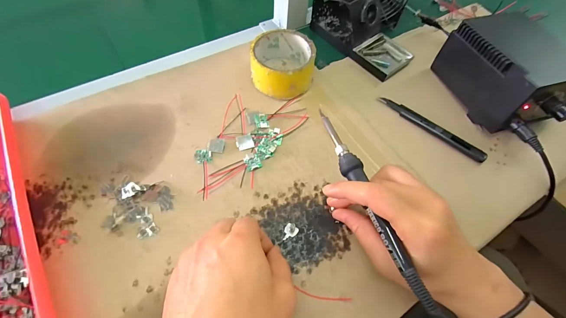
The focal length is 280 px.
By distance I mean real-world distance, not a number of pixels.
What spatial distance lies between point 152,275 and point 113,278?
0.034m

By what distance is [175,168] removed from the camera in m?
0.323

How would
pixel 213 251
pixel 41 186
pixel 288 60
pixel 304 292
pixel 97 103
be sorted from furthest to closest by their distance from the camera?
pixel 288 60, pixel 97 103, pixel 41 186, pixel 304 292, pixel 213 251

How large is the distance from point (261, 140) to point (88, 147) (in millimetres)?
202

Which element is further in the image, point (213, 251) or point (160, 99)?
point (160, 99)

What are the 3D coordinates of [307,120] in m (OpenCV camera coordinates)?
(0.033, -0.050, 0.367)

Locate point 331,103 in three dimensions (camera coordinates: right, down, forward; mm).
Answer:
(68, -77, 386)

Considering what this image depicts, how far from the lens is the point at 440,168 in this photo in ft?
1.130

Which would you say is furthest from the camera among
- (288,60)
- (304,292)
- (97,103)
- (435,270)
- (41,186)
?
(288,60)

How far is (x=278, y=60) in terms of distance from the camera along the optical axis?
0.422 metres

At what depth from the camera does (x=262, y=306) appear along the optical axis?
0.191 metres

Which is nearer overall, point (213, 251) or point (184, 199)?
point (213, 251)

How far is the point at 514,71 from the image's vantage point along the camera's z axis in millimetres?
321

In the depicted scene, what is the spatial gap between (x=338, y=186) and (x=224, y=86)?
8.88 inches

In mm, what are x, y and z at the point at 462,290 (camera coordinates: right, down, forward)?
(149, 110, 232)

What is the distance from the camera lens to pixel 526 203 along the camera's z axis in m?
0.328

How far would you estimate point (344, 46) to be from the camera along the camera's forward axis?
1.436 ft

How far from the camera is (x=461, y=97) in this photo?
1.313ft

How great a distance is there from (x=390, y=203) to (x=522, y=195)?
0.728ft

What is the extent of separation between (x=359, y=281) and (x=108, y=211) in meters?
0.266

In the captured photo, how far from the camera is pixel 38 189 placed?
11.77 inches

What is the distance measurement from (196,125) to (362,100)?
227 millimetres

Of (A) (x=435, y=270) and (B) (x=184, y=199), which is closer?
(A) (x=435, y=270)
